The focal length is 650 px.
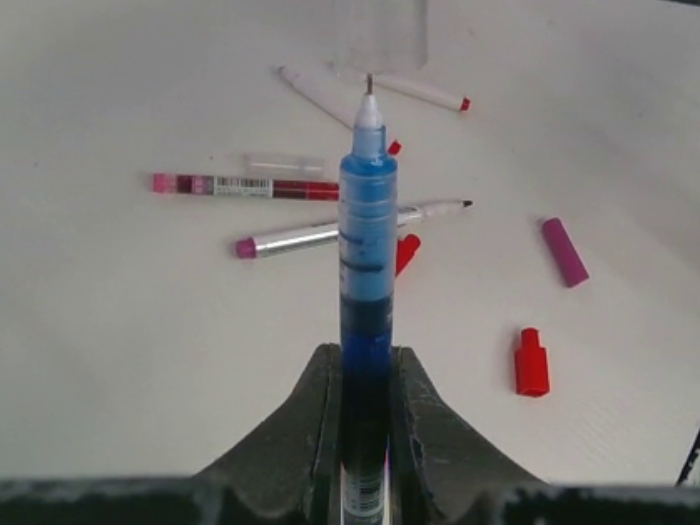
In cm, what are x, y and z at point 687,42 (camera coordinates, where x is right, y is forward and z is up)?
(26.4, 50.1, 17.2)

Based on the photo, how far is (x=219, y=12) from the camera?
391 millimetres

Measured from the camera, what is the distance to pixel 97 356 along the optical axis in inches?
11.08

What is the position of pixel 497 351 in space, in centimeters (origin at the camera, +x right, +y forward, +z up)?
(7.6, 33.1, -4.6)

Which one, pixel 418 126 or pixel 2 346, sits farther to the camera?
pixel 418 126

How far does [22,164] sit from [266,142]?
0.392ft

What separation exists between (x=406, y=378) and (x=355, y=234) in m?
0.03

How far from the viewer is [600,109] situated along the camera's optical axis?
1.433 feet

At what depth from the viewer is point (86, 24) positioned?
36.2 cm

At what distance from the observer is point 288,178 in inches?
13.67

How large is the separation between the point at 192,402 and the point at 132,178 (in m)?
0.12

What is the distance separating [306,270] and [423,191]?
8.7cm

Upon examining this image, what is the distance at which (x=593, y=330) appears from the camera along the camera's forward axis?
352 mm

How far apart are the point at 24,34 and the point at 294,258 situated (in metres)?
0.19

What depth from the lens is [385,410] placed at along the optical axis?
124 mm

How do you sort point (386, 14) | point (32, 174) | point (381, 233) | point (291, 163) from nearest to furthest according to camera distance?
point (386, 14) → point (381, 233) → point (32, 174) → point (291, 163)

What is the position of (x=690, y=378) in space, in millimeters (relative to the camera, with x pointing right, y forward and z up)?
(191, 354, -65)

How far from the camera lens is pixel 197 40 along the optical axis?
0.38 meters

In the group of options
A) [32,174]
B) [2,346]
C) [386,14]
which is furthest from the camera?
[32,174]

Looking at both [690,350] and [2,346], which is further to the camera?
[690,350]

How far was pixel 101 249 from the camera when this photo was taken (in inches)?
11.98

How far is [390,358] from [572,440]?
232 millimetres

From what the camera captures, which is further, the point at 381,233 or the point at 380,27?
the point at 381,233
